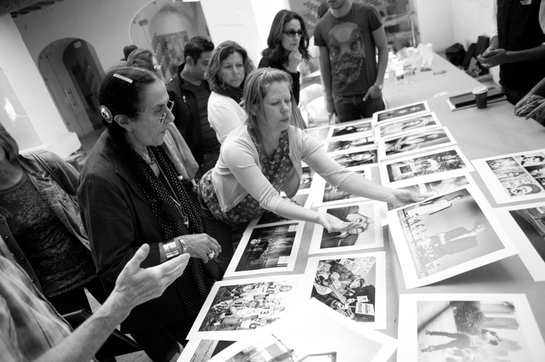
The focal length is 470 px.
### Is the eyeglasses at 164,114 out past 1m from the camera? Return a boolean.
true

### Along the viewing direction, how far away is point 347,227? Answer in a sentence.
The depth is 1.52m.

### I'd like the distance from the camera to the dark jacket at 122,231. Answer in a sentence.
The dark jacket at 122,231 sits about 1.43m away.

### Taking 2m as the threshold, is the printed photograph on table at 447,236 beyond it from the camera? Return a boolean.
false

### Order point 420,292 and point 84,284 by distance to the camera: which is closest? Answer in a sentence.
Pretty sure it's point 420,292.

### Tell me the distance from the viewpoint to point 255,299. Tell me briefly.
Somewhere near 1.40m.

### how far is it the printed photograph on table at 447,236 to the dark jacket at 122,231
Tell me briefly.
~0.95m

